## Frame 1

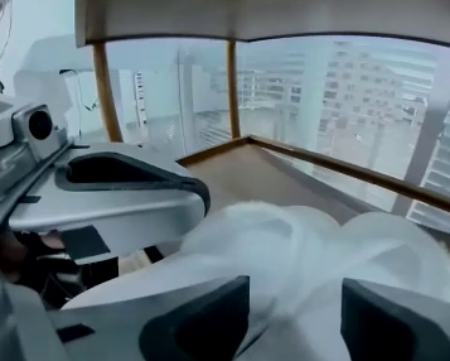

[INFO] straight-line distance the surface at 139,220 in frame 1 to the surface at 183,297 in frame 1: 4.1 centimeters.
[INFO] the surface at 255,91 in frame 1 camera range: 54.8 centimeters.
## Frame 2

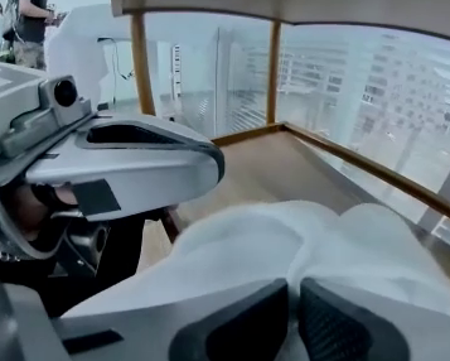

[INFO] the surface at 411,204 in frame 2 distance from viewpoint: 23.4 centimeters.
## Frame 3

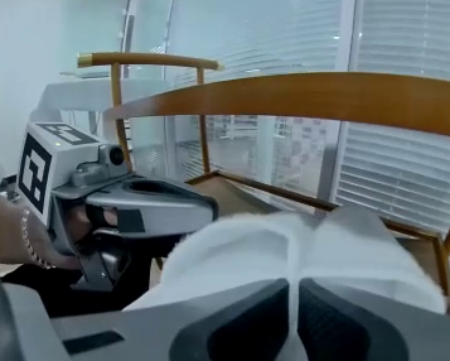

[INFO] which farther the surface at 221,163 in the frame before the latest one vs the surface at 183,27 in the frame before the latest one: The surface at 183,27 in the frame before the latest one.
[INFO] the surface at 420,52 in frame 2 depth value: 16.6 centimeters.
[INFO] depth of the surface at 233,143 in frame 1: 42.1 centimeters.
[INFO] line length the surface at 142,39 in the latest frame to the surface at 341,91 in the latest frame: 193.6 centimeters.
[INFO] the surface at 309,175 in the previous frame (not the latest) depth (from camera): 28.9 centimeters.
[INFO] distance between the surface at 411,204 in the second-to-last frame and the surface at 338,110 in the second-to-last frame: 26.5 centimeters.
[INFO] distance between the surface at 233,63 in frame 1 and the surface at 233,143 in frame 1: 16.5 centimeters.
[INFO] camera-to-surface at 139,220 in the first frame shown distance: 9.3 centimeters.
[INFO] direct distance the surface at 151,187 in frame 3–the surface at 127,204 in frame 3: 4.6 centimeters.
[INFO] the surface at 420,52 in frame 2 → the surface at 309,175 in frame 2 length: 29.1 centimeters.
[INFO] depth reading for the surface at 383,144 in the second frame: 28.1 centimeters.
